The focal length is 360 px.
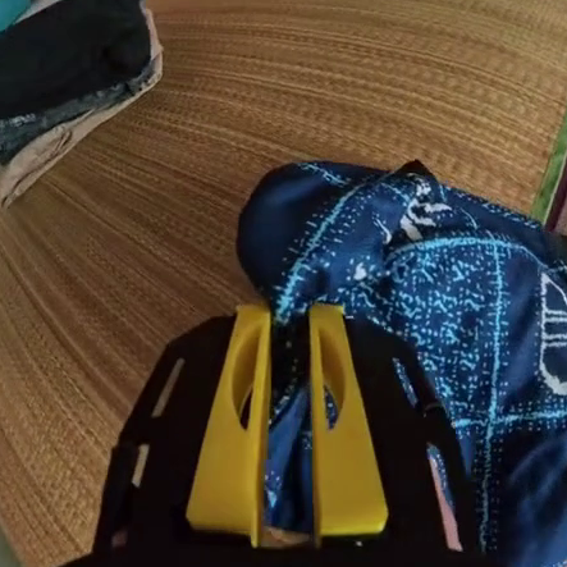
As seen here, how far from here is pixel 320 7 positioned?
38.8 cm

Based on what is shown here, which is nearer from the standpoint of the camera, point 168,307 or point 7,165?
point 168,307

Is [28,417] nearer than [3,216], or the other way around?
[28,417]

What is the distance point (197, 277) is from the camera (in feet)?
1.014

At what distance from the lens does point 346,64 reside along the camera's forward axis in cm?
34.0

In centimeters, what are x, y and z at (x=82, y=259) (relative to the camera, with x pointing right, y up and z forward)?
(-22.4, 2.9, 36.9)

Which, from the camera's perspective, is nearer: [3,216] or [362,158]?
[362,158]

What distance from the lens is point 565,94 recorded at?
255 mm

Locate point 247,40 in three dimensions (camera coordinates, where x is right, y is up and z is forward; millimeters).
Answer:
(-48, 312, 406)

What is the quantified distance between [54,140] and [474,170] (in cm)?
52.4

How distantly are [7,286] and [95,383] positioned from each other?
239mm

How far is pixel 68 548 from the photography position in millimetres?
265

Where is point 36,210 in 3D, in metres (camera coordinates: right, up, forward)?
(-0.346, 0.106, 0.436)

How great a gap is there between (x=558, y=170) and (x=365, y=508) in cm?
31.0

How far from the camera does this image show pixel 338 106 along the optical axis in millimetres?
323

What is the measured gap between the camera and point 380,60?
0.328 meters

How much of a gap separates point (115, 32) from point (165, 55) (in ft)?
0.333

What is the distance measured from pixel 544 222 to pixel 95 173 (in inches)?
18.90

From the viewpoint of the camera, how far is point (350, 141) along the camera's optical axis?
0.306 metres

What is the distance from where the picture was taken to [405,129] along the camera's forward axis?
292 mm

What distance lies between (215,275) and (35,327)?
247 mm
